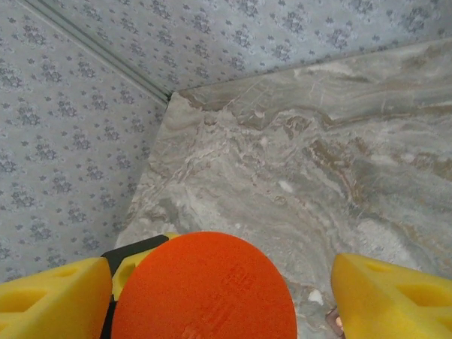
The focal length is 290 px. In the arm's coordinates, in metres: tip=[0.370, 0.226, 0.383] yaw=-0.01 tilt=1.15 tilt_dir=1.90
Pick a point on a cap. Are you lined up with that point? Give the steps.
Cap: pixel (203, 290)
Where the gripper would land, going straight down: (221, 270)
Error right in the picture ≈ 0.005 m (as if seen from straight overhead; perspective puts the point's pixel left of the landing spot)
Error up in the picture ≈ -0.009 m
Picture right, in the arm's axes = (cos(yaw), sin(yaw)) = (cos(-0.01), sin(-0.01)) = (1.000, -0.010)
Picture up, in the arm's axes = (-sin(yaw), cos(yaw)) = (0.010, 1.000)
Move = error right × picture right + error up × picture up = 0.005 × (1.000, -0.010) + (-0.009) × (0.010, 1.000) = (0.005, -0.009) m
New position = tip + move = (0.370, 0.226) + (0.005, -0.009) = (0.375, 0.217) m
Length of the move = √(0.005² + (-0.009)²) = 0.010 m
Lined up (within 0.02 m)? 0.010 < 0.02, so yes
